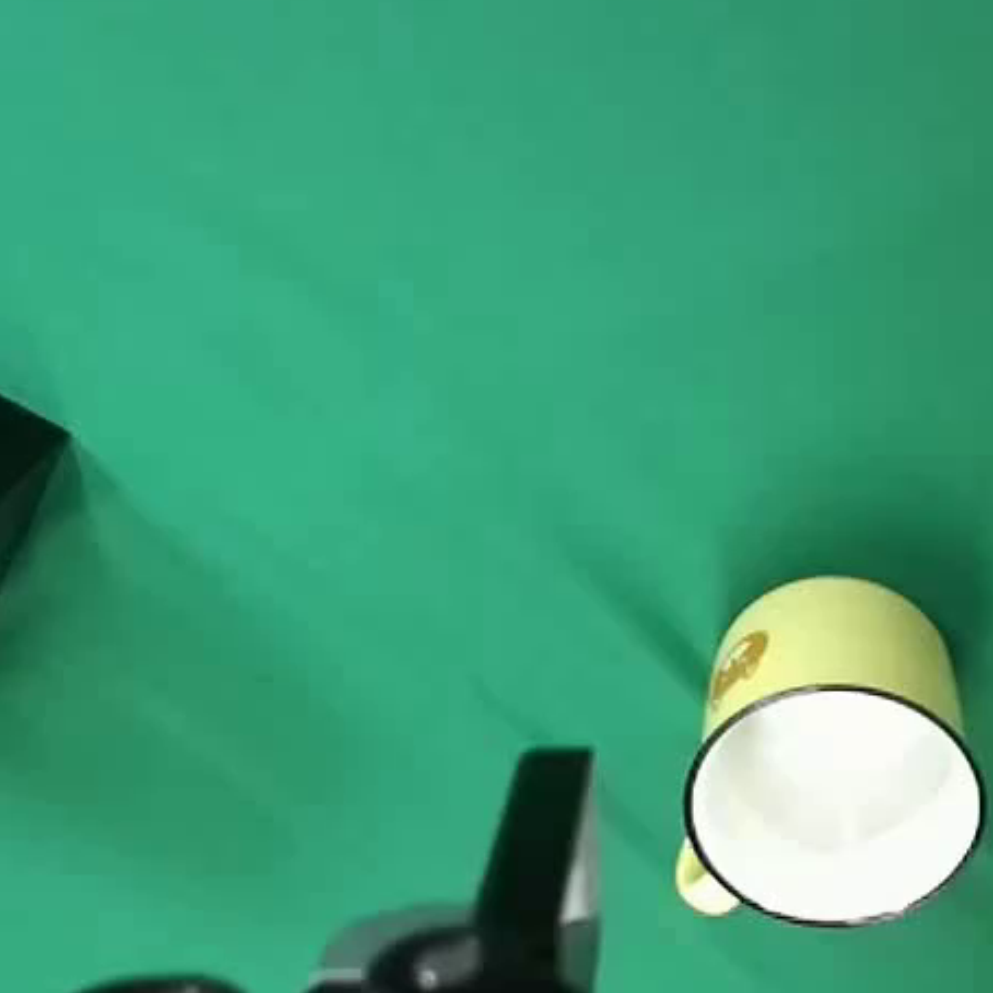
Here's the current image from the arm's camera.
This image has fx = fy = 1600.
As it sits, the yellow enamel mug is 8.8 cm tall.
